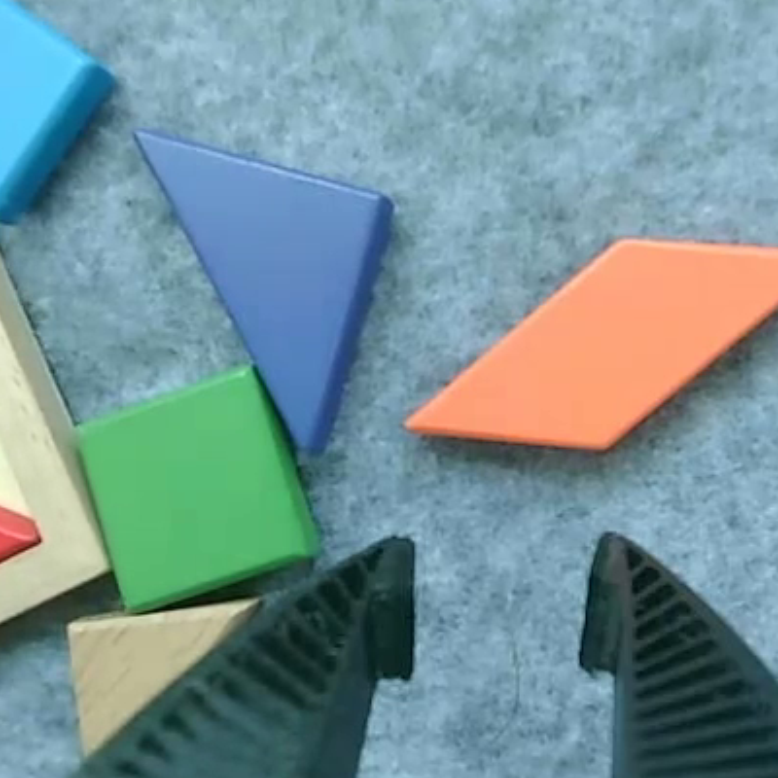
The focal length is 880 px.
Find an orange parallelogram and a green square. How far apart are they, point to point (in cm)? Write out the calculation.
Orange parallelogram: pixel (621, 341), depth ≈ 15.2 cm
Green square: pixel (195, 487), depth ≈ 15.8 cm
Difference across the image ≈ 8.0 cm
Depth difference = 15.8 − 15.2 = 0.6 cm
Total distance = √(difference across the image² + depth difference²) = √(8.0² + 0.6²) = 8.0 cm
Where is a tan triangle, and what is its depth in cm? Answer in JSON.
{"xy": [144, 662], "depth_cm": 15.8}
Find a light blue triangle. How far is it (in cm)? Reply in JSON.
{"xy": [20, 90], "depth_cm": 16.3}
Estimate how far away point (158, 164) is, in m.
0.161
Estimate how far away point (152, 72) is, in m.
0.170
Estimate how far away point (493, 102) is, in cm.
16.3
